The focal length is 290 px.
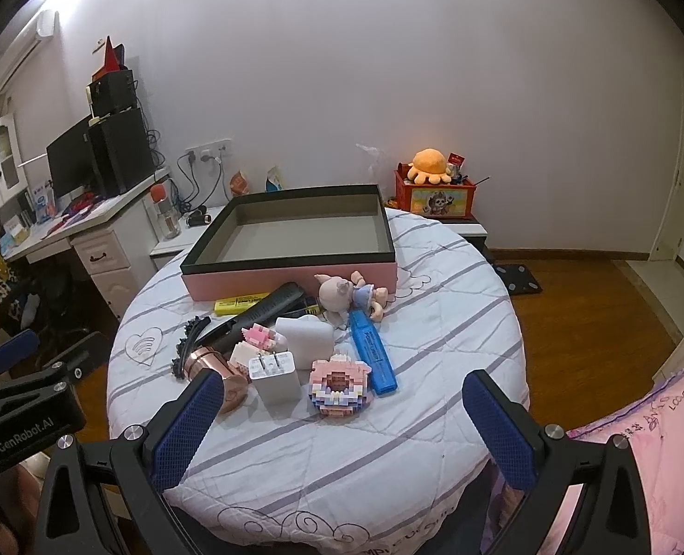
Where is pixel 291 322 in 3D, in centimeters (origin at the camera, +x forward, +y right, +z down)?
(26.0, -4.7, 4.2)

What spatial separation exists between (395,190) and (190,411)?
4.430 ft

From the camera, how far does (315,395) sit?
0.755ft

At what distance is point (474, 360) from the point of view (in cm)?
26.3

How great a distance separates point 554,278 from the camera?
1.43 meters

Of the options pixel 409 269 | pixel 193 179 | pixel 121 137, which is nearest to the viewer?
pixel 409 269

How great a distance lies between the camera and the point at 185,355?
284mm

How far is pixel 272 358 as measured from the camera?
0.23 m

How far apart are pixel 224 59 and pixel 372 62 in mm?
658

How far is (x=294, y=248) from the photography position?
0.45 m

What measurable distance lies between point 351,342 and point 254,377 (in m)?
0.12

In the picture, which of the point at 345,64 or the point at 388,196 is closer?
the point at 345,64

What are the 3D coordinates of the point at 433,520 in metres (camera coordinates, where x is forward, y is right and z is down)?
(0.166, 0.077, 0.203)

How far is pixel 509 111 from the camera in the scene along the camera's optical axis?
3.488 ft

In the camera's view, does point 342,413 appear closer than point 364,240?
Yes

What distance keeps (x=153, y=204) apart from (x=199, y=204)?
0.31 m

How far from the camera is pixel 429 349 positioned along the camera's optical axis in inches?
11.07
